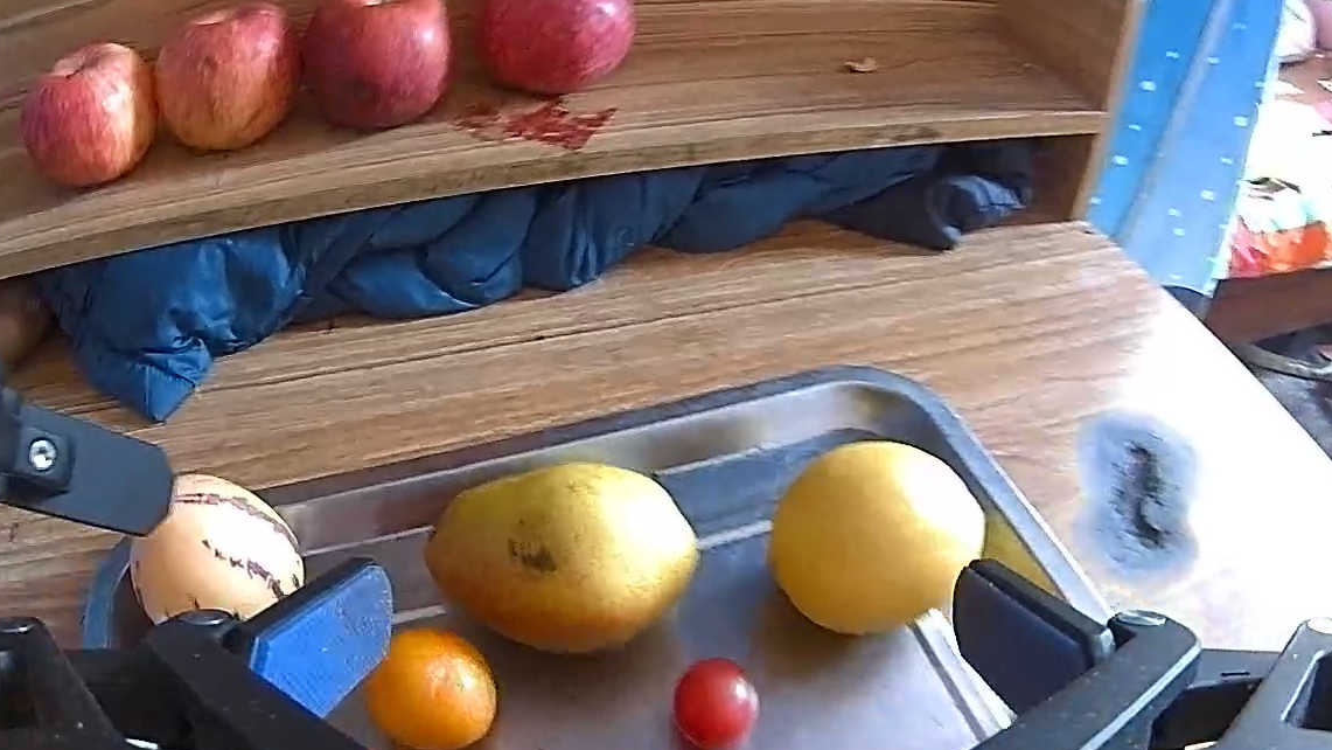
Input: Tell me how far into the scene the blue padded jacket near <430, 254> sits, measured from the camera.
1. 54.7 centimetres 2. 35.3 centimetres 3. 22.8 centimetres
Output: 2. 35.3 centimetres
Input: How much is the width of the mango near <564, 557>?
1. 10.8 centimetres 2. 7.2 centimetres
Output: 2. 7.2 centimetres
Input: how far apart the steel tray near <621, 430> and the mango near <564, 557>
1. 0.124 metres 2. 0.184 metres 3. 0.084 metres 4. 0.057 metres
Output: 3. 0.084 metres
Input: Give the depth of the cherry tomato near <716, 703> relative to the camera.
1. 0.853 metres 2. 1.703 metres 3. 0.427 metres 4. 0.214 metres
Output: 4. 0.214 metres
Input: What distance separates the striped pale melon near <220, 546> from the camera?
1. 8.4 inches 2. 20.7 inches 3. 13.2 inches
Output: 1. 8.4 inches
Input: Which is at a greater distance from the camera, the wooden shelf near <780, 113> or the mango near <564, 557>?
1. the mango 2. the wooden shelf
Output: 2. the wooden shelf
